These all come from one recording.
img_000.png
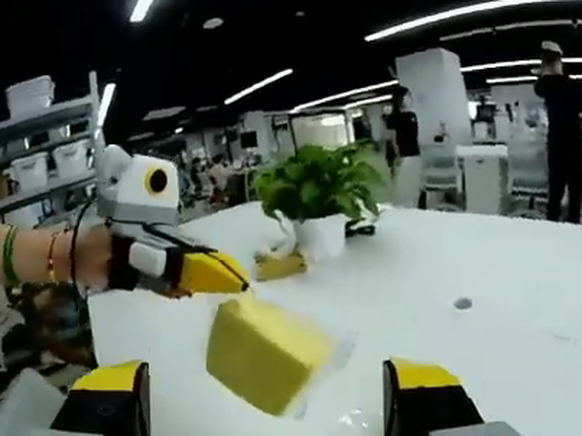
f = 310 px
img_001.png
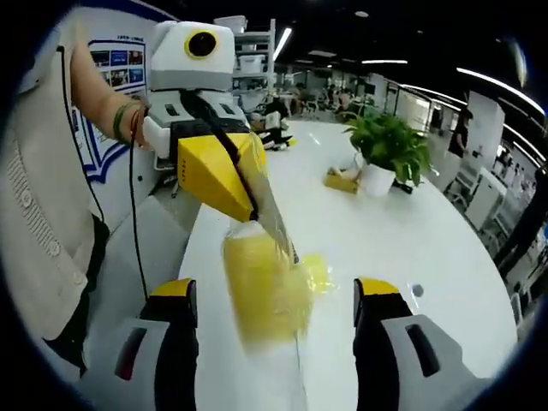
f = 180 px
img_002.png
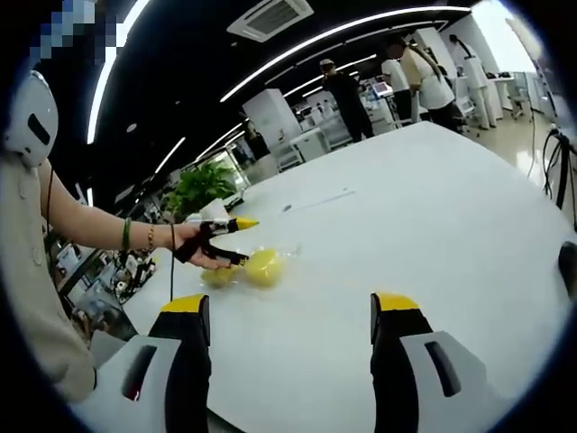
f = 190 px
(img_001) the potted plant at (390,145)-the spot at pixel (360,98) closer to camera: The potted plant at (390,145)
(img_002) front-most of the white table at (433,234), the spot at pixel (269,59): The white table at (433,234)
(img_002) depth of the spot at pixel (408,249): 25.2 cm
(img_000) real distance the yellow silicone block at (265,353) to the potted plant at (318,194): 58.4 cm
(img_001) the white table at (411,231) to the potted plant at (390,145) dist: 30.2 cm
